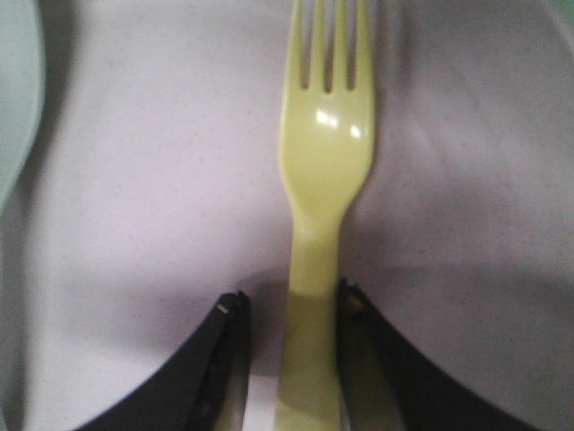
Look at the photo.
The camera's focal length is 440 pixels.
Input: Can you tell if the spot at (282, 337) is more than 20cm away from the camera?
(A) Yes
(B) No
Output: B
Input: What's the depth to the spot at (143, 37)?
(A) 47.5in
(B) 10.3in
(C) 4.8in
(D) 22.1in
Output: C
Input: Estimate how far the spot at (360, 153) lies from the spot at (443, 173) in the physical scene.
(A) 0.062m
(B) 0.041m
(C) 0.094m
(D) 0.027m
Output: D
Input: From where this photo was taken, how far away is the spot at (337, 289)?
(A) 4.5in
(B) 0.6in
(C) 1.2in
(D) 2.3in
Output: A
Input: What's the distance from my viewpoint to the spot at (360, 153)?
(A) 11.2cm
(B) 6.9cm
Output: A
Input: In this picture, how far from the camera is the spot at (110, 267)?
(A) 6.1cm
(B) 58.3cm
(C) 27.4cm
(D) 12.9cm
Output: D
